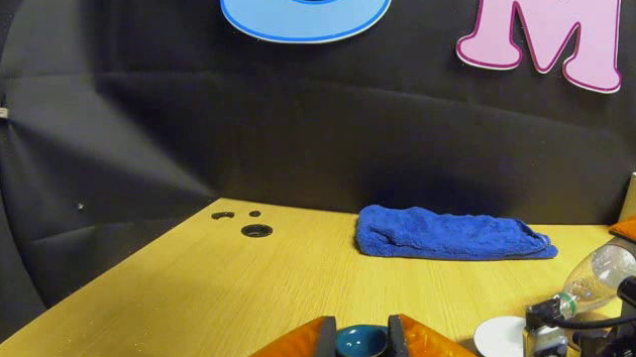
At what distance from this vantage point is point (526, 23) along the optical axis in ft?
1.359

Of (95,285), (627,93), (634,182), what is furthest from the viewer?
(634,182)

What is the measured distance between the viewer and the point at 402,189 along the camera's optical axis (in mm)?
609

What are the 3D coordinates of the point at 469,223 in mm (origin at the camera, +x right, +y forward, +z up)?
(301, 599, -104)

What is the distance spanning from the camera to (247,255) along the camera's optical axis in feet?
1.541

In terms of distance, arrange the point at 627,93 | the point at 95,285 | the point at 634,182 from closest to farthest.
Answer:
the point at 95,285 < the point at 627,93 < the point at 634,182

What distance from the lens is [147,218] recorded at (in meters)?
0.666

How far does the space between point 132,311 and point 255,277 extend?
17.2 cm

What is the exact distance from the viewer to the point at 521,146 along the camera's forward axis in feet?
1.700

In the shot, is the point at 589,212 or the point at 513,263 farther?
the point at 589,212

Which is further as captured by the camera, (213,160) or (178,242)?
(213,160)

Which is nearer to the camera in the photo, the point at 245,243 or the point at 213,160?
the point at 245,243

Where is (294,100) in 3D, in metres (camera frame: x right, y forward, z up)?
(-0.043, 0.544, 0.150)

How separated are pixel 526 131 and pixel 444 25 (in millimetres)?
263

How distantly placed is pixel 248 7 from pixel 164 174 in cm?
40.4

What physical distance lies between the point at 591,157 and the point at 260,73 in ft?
2.192

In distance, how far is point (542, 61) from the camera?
43.6 centimetres

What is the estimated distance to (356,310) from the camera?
0.348m

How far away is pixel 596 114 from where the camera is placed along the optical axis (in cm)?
45.1

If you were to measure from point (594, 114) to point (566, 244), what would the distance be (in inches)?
11.84

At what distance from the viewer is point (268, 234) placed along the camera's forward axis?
1.799 feet

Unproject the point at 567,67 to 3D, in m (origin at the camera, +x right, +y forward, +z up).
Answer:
(0.440, 0.426, 0.230)

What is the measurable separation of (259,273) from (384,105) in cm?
35.8
